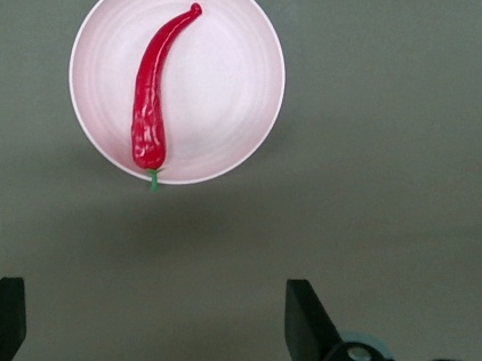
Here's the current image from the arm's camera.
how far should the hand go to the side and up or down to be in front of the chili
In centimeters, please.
2.2 centimetres to the left, 6.1 centimetres up
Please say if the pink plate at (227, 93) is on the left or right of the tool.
right
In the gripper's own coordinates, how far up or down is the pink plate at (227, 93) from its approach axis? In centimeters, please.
6.5 centimetres up
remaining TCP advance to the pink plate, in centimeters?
26.9 centimetres
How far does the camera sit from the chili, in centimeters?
41.0 centimetres
